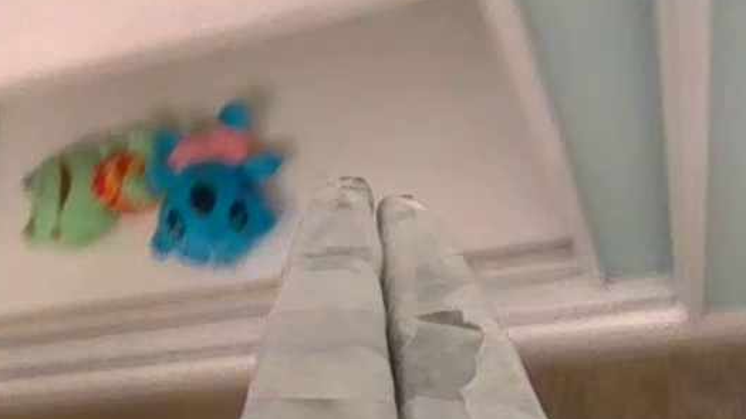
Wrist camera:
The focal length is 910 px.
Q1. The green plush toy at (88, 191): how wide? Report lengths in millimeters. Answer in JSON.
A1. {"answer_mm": 143}

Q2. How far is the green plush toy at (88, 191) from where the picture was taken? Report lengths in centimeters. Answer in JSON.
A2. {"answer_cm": 107.9}

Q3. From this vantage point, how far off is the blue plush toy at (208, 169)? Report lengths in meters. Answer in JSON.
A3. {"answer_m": 1.008}

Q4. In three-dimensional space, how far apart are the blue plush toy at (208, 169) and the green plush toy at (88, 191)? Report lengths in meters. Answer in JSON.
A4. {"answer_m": 0.165}

